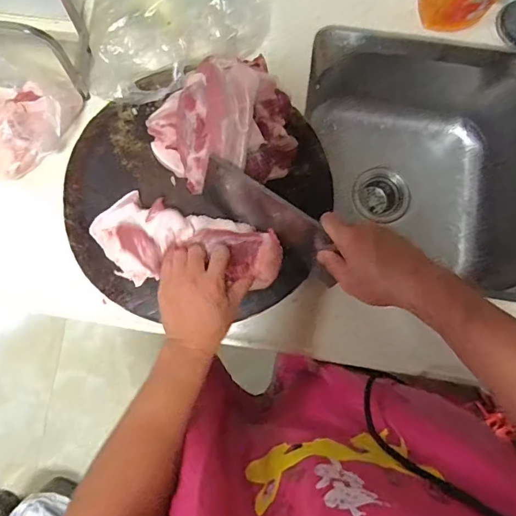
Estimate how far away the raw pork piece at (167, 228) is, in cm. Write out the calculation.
Opposite edges: (90, 224), (275, 280)
Real size ≈ 24.5 cm
Apparent size = √((275 − 90)² + (280 − 224)²) = 193 px
Focal length ≈ 440 px
Distance from the camera = focal length × real size / apparent size = 440 × 24.5 / 193 = 55.9 cm
